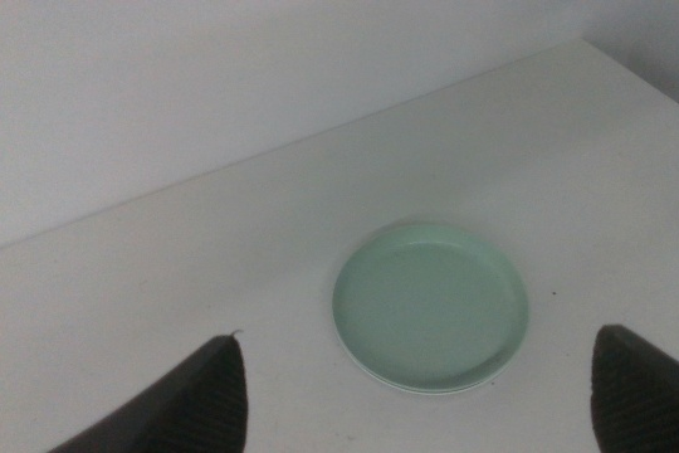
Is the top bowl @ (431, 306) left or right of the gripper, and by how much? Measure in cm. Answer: Right: 2.8 centimetres.
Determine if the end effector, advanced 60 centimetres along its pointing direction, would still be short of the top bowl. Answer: No.
